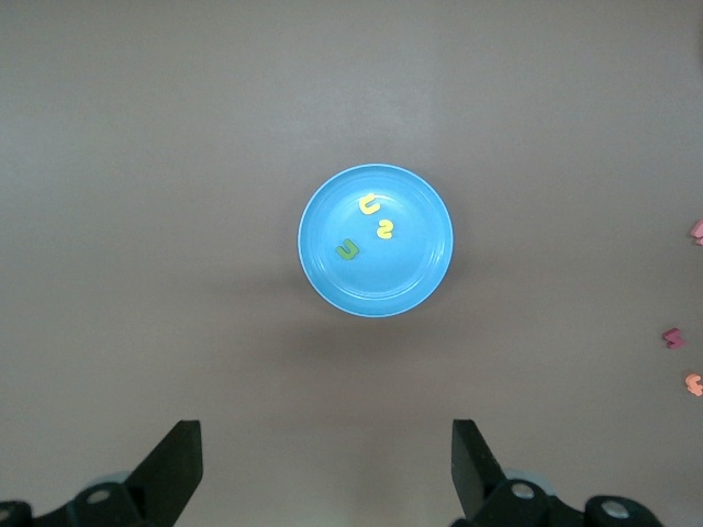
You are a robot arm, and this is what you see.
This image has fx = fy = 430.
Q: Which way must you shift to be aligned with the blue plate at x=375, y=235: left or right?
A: right
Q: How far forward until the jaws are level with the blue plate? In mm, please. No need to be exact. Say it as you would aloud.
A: four hundred one millimetres
